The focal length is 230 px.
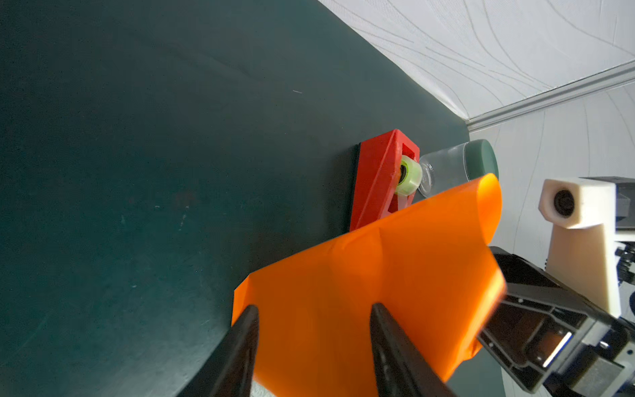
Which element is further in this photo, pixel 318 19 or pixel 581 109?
pixel 581 109

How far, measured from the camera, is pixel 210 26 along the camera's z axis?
22.2 cm

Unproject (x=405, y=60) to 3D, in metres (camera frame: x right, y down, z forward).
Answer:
(0.181, -0.267, 0.460)

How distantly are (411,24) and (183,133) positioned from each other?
410mm

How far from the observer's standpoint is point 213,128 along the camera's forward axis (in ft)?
0.697

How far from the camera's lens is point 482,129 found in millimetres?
665

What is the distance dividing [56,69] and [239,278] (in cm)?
19.6

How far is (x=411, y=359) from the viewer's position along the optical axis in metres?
0.071

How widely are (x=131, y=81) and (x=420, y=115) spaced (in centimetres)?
49.4

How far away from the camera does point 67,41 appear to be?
15.5cm

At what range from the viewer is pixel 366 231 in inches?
4.44

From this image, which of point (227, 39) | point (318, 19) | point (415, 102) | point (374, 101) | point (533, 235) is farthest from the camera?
point (533, 235)

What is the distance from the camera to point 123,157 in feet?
0.553

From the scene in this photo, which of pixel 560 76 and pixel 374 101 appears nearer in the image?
pixel 374 101

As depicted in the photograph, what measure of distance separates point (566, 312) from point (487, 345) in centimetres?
5.1

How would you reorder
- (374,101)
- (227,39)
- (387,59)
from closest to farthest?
(227,39) → (374,101) → (387,59)

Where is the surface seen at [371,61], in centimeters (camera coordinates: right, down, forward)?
(9.7, -23.0, 39.9)

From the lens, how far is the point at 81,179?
15.3cm

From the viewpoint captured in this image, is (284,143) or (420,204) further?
(284,143)

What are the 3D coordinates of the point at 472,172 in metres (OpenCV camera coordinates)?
(0.244, -0.038, 0.358)

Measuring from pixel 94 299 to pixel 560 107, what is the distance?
884mm

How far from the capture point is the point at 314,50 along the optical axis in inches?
12.27

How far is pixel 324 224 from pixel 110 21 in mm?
261
